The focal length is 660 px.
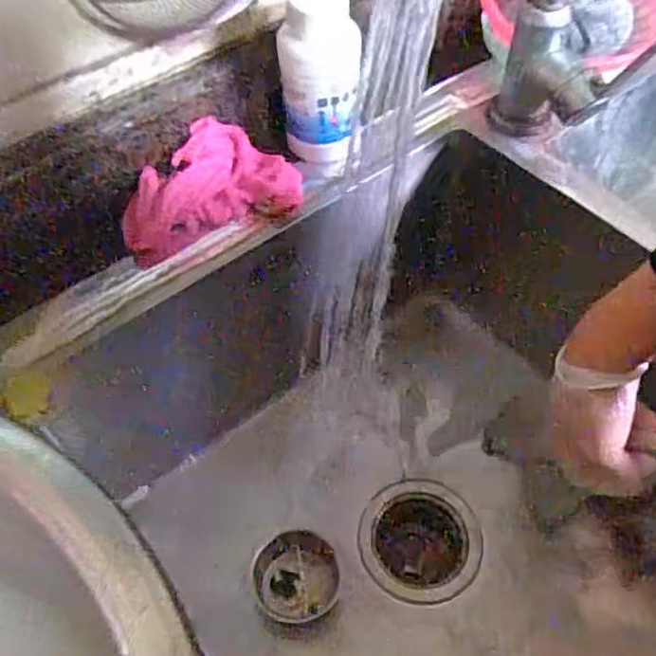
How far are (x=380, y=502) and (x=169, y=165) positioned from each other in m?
0.355

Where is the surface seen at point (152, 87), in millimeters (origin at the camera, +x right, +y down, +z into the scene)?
(-124, -169, 462)

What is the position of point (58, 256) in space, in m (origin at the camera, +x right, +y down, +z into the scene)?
(-0.192, -0.051, 0.467)

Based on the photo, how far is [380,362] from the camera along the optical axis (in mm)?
645

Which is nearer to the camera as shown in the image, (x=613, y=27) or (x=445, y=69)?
(x=613, y=27)

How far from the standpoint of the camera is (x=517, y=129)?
552 mm

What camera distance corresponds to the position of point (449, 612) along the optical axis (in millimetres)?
565

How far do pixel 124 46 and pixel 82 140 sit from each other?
70mm

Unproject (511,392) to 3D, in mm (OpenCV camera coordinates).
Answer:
(177, 63, 632)

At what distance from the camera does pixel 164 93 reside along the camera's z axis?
0.468 meters

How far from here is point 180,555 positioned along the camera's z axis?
582mm

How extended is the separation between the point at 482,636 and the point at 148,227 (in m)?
0.432

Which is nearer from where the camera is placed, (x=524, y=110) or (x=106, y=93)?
(x=106, y=93)

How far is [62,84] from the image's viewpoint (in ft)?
1.430

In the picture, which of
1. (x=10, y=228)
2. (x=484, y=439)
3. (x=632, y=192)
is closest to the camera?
(x=10, y=228)

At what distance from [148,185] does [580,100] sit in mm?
339

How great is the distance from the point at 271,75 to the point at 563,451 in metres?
0.422

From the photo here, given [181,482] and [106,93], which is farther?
[181,482]

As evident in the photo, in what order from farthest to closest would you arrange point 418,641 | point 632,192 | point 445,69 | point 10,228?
1. point 632,192
2. point 445,69
3. point 418,641
4. point 10,228

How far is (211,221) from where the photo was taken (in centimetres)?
50.0

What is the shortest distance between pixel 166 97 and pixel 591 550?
51.1cm

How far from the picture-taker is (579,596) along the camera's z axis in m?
0.558

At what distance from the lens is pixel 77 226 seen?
1.537 feet
